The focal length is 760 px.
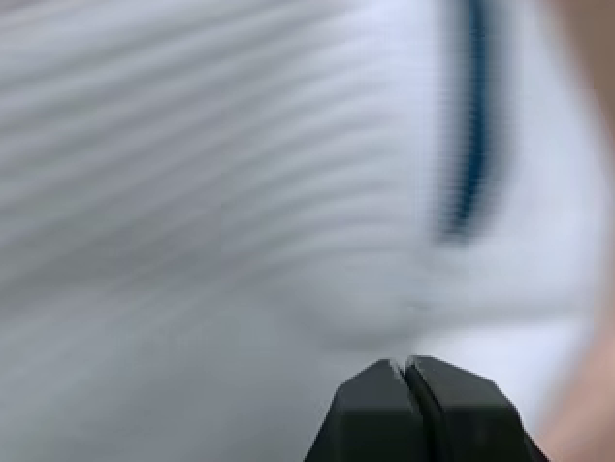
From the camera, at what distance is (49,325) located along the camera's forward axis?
9.6cm

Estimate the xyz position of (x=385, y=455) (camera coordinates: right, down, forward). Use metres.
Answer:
(0.007, 0.020, 0.067)

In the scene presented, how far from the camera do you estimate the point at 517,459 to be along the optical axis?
6.7 cm

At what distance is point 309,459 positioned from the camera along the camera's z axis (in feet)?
0.231

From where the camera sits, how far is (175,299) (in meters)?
0.101

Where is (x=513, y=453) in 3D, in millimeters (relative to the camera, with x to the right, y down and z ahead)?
(19, 20, 67)

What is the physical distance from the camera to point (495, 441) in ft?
0.224

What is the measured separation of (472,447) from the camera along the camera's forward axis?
6.8 centimetres

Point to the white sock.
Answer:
[111, 191]

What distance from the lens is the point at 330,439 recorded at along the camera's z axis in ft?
0.229

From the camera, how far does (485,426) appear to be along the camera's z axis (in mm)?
70
